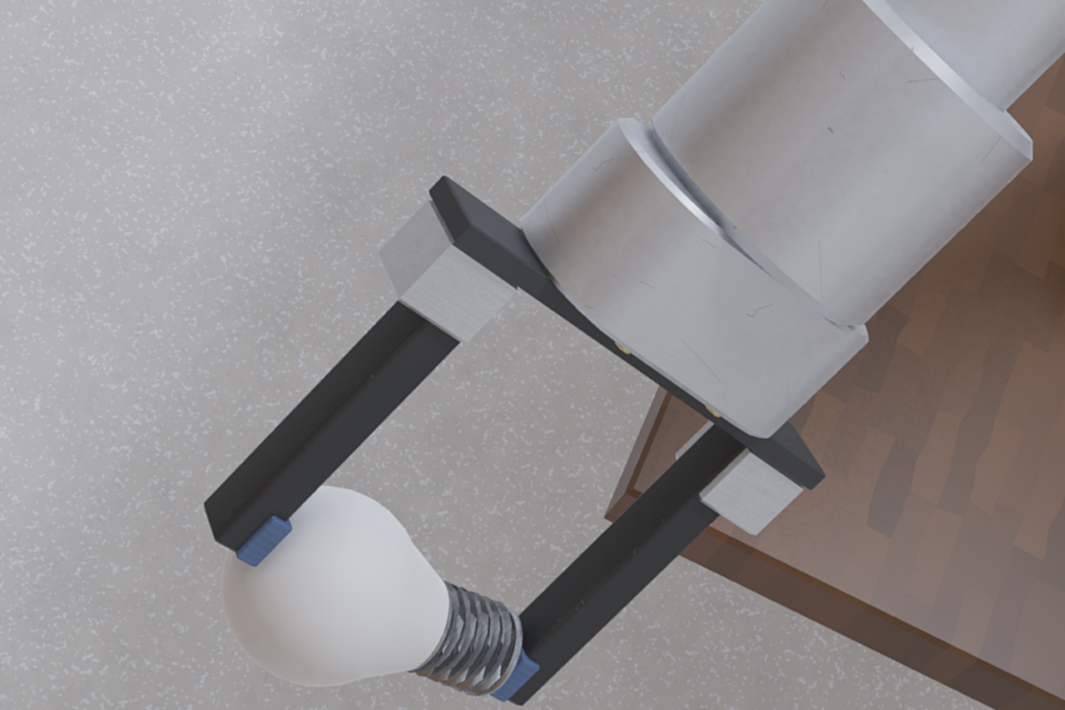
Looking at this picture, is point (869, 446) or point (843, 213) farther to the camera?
point (869, 446)

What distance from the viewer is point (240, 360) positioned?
158.5cm

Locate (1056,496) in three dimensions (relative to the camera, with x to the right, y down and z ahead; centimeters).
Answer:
(18.8, 5.1, 87.0)

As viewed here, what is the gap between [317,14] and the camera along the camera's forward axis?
5.592 ft

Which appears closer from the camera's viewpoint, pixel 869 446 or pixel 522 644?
pixel 522 644

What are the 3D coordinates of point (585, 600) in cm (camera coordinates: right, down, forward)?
(1.4, 6.4, 62.8)

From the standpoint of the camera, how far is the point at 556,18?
1.755 metres

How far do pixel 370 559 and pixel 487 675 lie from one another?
6.0 centimetres

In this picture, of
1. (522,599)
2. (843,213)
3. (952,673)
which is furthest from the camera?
(522,599)

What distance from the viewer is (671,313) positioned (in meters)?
0.559

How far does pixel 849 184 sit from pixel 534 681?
6.76 inches

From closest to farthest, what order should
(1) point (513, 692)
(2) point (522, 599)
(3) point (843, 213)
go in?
1. (3) point (843, 213)
2. (1) point (513, 692)
3. (2) point (522, 599)

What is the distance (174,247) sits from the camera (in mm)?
1605

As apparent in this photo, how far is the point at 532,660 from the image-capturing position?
2.078 ft

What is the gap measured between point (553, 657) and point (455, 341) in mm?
111

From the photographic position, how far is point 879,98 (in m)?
0.538

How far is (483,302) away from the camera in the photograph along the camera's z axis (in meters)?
0.559

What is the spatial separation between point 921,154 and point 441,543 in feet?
3.454

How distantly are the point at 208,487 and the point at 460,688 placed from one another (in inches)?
36.75

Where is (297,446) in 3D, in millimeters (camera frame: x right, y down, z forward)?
(-55, 21, 571)

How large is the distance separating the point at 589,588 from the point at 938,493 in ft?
0.865

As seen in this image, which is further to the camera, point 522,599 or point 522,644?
point 522,599

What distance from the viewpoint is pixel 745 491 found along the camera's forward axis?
2.032 feet
